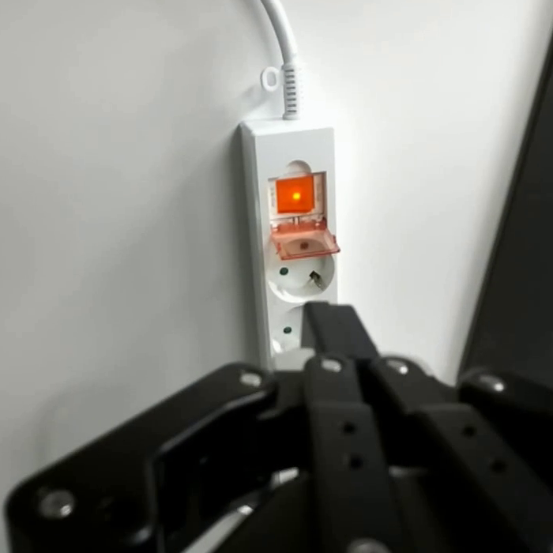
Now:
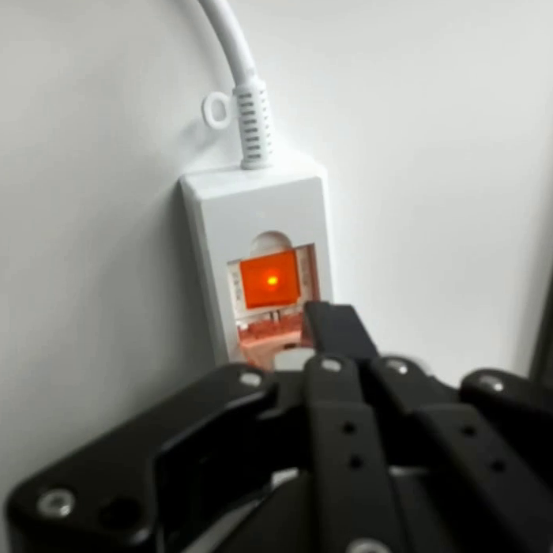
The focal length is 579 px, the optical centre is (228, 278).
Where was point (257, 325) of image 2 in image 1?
[283, 225]
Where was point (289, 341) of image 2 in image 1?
[305, 238]
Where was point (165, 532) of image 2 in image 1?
on the gripper
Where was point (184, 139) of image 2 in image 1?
[245, 98]
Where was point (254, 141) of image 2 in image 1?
[293, 100]
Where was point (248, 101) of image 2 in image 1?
[291, 74]
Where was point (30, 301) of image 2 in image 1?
[132, 200]
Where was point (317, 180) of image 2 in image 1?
[331, 129]
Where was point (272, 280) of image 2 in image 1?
[296, 195]
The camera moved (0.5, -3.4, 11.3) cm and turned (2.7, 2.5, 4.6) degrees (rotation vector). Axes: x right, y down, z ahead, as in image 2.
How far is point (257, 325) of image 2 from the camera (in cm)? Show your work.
Same point in image 1: (283, 225)
Lens distortion: small
Corrected for the turn = (283, 225) rotated by (-2.7, -2.5, -4.6) degrees = (254, 249)
Disparity in y = 249 - 325 = -76 px
Pixels from centre = 249 - 278 = -29 px
Depth = (focal length · move down - pixels from centre · move ahead) / disparity = (579 · (-3.4) - (-29) · 11.3) / (-76) = (-1968.6 - (-327.7)) / (-76) = -1640.9 / (-76) = 21.6 cm
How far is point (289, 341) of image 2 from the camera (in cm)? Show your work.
Same point in image 1: (305, 238)
Lens distortion: small
Corrected for the turn = (305, 238) rotated by (-2.7, -2.5, -4.6) degrees = (277, 260)
Disparity in y = 260 - 341 = -81 px
Pixels from centre = 260 - 278 = -18 px
Depth = (focal length · move down - pixels from centre · move ahead) / disparity = (579 · (-3.4) - (-18) · 11.3) / (-81) = (-1968.6 - (-203.4)) / (-81) = -1765.2 / (-81) = 21.8 cm
